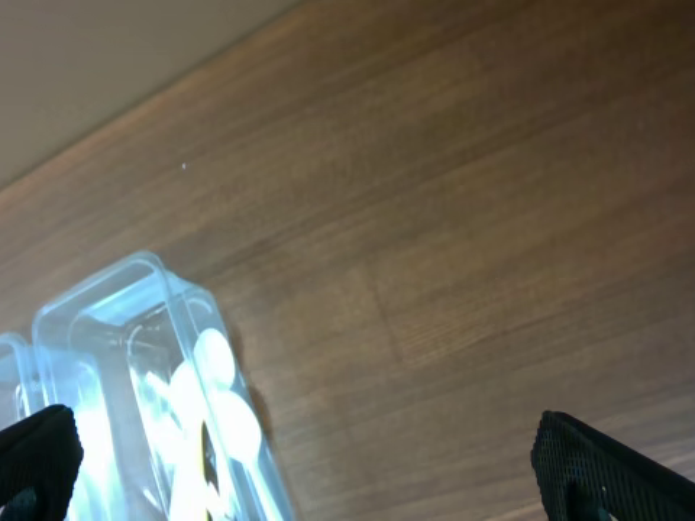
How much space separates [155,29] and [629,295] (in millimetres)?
484

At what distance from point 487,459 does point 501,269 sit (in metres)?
0.147

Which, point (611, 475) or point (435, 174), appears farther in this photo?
point (435, 174)

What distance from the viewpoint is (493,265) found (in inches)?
15.54

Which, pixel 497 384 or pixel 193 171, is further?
pixel 193 171

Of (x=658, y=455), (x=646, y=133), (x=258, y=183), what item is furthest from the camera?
(x=258, y=183)

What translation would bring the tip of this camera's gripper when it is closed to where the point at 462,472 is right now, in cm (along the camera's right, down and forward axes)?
(9.5, 12.7, 27.1)

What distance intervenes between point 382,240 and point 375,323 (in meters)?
0.073

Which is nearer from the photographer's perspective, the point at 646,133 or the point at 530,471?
the point at 530,471

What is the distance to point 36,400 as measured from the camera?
457 mm

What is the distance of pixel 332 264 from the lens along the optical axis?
42.4 centimetres

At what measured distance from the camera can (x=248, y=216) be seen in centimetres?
45.4

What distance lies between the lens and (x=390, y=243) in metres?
0.417

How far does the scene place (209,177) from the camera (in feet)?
1.554

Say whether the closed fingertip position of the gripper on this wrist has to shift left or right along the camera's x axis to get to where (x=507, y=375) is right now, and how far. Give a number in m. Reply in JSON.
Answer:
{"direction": "right", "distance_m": 0.131}

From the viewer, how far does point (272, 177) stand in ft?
1.501

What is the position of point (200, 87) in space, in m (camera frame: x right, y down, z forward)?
(-0.162, -0.190, 0.502)

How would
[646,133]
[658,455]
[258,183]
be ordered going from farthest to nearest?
1. [258,183]
2. [646,133]
3. [658,455]

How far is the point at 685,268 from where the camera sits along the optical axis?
1.200 ft

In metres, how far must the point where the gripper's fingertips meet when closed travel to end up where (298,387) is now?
0.322

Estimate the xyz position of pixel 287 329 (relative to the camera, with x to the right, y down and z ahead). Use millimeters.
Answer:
(-55, 62, 420)

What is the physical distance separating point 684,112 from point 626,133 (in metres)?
0.043

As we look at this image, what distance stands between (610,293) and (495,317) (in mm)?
84

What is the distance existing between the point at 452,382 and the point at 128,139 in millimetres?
424

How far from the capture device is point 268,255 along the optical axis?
439 mm

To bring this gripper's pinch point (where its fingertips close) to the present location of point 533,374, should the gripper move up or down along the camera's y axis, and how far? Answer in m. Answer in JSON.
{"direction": "down", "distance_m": 0.052}

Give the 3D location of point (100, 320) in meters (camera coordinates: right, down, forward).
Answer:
(-0.232, 0.056, 0.421)
